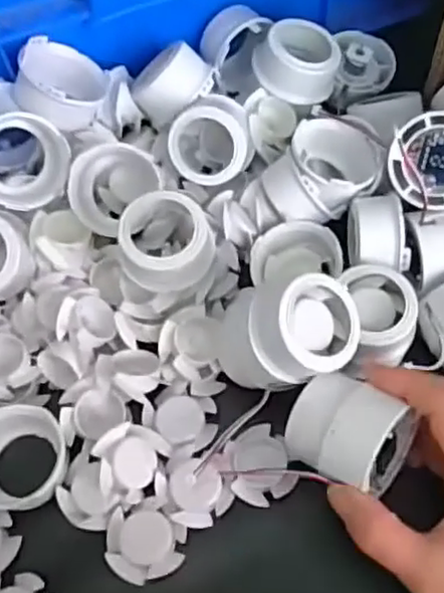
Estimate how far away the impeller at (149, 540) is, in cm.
34.1
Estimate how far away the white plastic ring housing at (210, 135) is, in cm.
41.4
